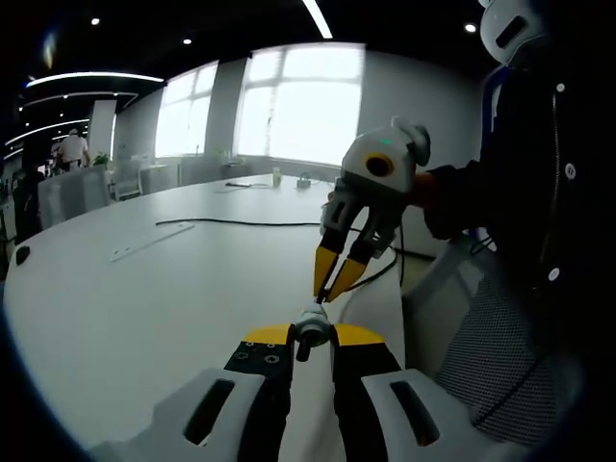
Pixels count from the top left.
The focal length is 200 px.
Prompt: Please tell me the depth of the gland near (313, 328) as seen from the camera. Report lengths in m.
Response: 0.11 metres

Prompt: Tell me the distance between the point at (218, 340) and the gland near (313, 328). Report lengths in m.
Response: 0.18 metres

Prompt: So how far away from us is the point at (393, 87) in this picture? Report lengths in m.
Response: 1.78 metres

